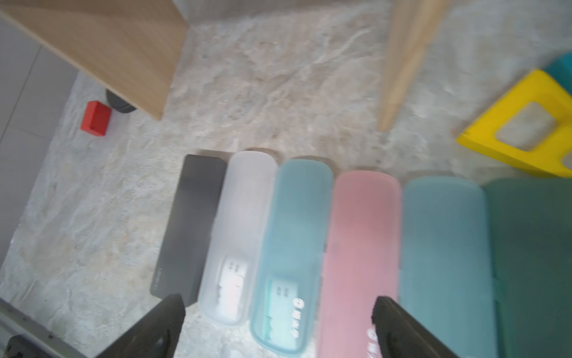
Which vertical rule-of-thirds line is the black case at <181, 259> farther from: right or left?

right

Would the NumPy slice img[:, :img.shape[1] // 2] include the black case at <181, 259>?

yes

